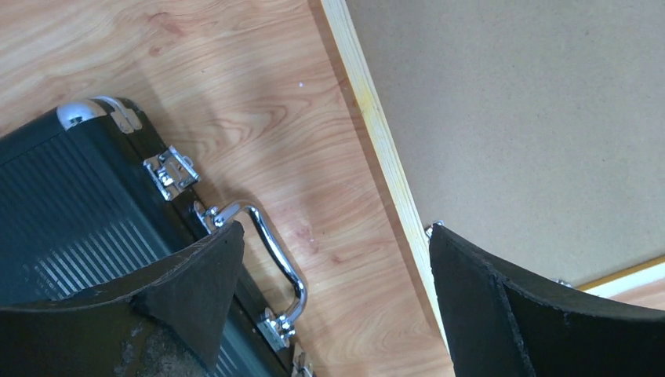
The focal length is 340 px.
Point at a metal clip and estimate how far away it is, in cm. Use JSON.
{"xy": [169, 166], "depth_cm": 20.7}
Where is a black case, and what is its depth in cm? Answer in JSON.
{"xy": [93, 224], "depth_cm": 19.3}
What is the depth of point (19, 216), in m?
0.190
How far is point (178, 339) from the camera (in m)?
0.087
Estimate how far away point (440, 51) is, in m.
0.241
